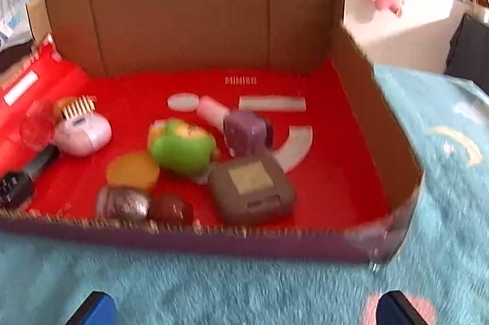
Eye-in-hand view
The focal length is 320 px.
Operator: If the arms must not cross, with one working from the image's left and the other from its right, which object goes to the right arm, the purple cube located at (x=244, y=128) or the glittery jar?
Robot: The purple cube.
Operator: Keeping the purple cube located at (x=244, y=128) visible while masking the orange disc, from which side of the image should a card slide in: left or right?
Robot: Left.
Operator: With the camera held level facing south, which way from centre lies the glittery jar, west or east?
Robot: East.
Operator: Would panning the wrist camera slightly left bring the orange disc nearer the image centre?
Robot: Yes.
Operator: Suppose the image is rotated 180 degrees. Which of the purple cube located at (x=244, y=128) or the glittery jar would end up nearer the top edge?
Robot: The glittery jar.
